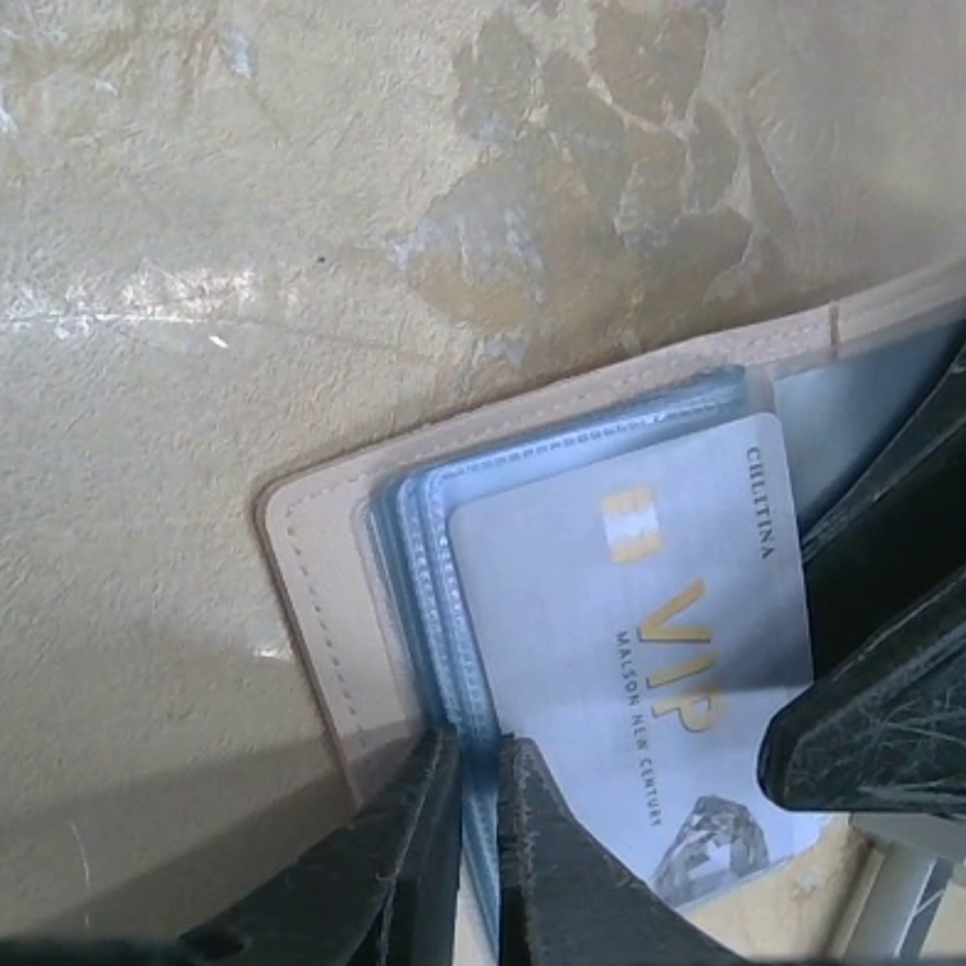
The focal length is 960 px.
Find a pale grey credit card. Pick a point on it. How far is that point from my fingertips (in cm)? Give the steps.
Where the fingertips would meet: pixel (476, 756), depth ≈ 14.8 cm
Pale grey credit card: pixel (630, 583), depth ≈ 14.9 cm
Ahead = object depth − fingertip depth = 14.9 − 14.8 = 0.1 cm
Right of the fingertips ≈ 2.4 cm
Down from the fingertips ≈ -2.7 cm
Total distance = √(ahead² + right² + down²) = √(0.1² + 2.4² + (-2.7)²) = 3.6 cm
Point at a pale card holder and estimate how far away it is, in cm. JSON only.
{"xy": [313, 514], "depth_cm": 13.3}
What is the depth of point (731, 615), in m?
0.155
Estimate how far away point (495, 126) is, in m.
0.145
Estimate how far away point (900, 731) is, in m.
0.135
